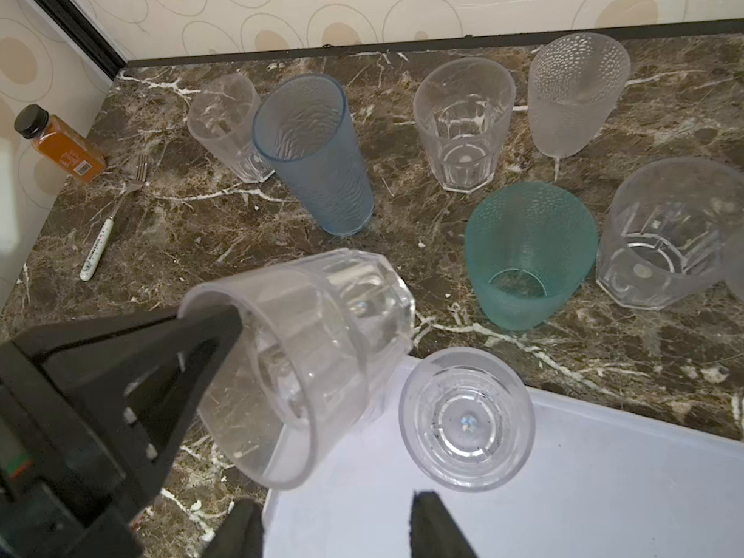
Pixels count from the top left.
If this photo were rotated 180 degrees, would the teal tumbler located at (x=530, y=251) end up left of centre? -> Yes
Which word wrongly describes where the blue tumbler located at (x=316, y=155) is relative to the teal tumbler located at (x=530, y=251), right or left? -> Right
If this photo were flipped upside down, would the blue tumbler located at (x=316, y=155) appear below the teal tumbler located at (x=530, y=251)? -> Yes
